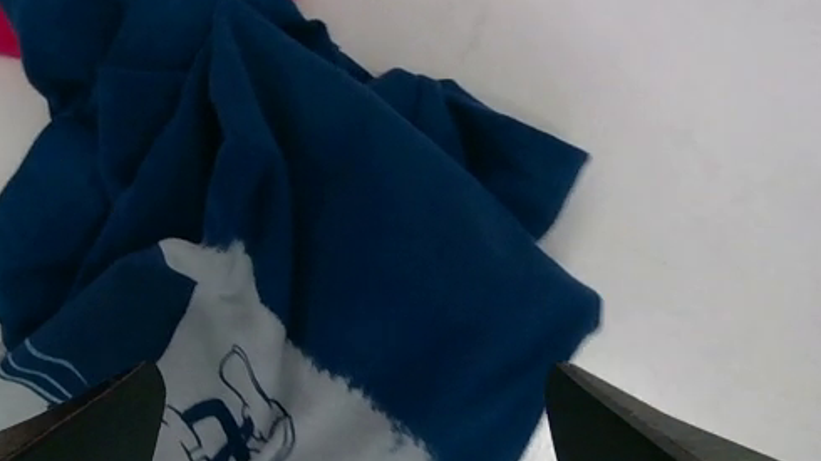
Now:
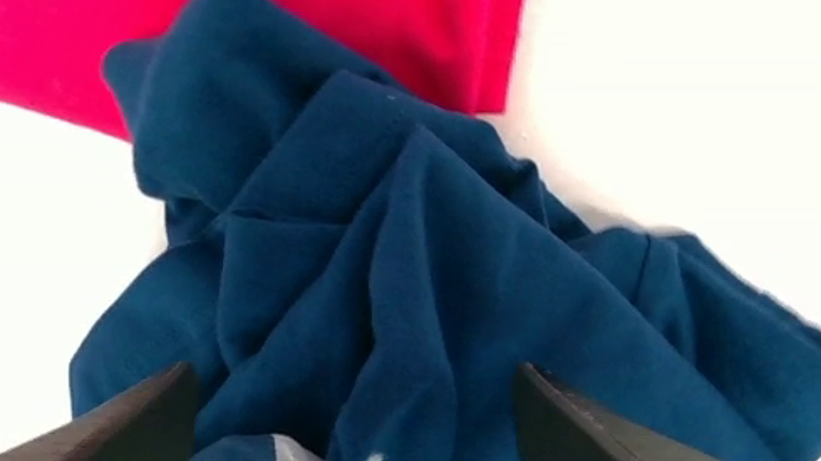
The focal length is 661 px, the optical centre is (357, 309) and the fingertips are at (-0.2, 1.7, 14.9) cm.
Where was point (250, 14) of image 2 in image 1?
out of view
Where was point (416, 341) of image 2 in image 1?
[251, 132]
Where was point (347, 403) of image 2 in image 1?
[210, 192]
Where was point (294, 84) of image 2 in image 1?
out of view
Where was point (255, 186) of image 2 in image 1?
[116, 46]
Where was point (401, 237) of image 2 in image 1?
[226, 61]
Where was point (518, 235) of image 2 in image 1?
[314, 68]
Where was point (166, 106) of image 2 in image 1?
out of view
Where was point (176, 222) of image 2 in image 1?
[58, 113]
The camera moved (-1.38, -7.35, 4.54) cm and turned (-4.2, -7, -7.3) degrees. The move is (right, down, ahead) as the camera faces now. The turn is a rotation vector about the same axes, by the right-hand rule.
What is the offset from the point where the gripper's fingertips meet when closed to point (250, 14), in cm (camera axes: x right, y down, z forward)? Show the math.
Match in image 1: out of view, so can't triangulate
Depth by eye ~ 14.6 cm
Right of the camera = (x - centre x) * depth / focal length = (250 - 357) * 14.6 / 661 = -2.4 cm
Down from the camera = (y - centre y) * depth / focal length = (14 - 309) * 14.6 / 661 = -6.5 cm
Offset = (right, down, depth) - fingertips = (-2.4, -6.5, 14.6) - (-0.2, 1.7, 14.9) = (-2.2, -8.2, -0.3) cm
Between the fingers? no
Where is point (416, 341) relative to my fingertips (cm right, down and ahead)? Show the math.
Match in image 1: (251, 132)
Lens distortion: small
With the camera's turn undone = (251, 132) rotated by (4.2, 7, 7.3) degrees = (358, 74)
Parallax in y = 74 - 341 = -267 px
Pixels from centre = 74 - 309 = -235 px
Depth = (focal length * move down - pixels from centre * move ahead) / parallax = (661 * (-7.35) - (-235) * 4.54) / (-267) = (-4858.35 - (-1066.9)) / (-267) = -3791.45 / (-267) = 14.2 cm
Right of the camera = (x - centre x) * depth / focal length = (416 - 357) * 14.2 / 661 = 1.3 cm
Down from the camera = (y - centre y) * depth / focal length = (341 - 309) * 14.2 / 661 = 0.7 cm
Offset = (right, down, depth) - fingertips = (1.3, 0.7, 14.2) - (-0.2, 1.7, 14.9) = (1.5, -1.0, -0.7) cm
Between the fingers? maybe
